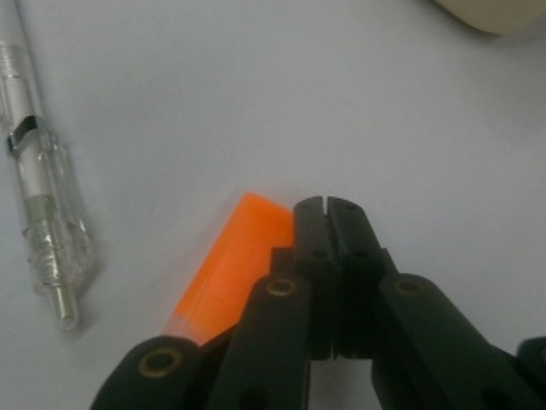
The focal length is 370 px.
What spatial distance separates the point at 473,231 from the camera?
125mm

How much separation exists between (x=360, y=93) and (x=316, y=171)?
39 millimetres

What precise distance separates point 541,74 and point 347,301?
14.7 centimetres

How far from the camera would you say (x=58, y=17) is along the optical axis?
14.6cm

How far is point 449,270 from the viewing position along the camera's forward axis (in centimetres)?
11.9

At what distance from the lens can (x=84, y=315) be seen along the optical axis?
108 mm

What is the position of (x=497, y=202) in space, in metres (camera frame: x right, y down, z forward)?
(0.081, -0.001, 0.129)

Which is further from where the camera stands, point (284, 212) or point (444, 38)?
point (444, 38)

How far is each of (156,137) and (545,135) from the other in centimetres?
14.9

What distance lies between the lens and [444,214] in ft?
0.414

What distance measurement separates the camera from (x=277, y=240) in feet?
0.321

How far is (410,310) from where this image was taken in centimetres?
6.3

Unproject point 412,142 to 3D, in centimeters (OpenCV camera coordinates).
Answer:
(5.2, -2.3, 13.6)

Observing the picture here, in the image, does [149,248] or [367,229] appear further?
[149,248]

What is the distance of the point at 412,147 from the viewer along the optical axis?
0.443ft

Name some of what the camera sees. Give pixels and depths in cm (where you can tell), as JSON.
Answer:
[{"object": "clear pen", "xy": [36, 183]}, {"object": "orange marker", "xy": [231, 263], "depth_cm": 9.5}]

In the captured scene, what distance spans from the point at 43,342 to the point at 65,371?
0.010m

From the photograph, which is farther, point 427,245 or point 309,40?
point 309,40
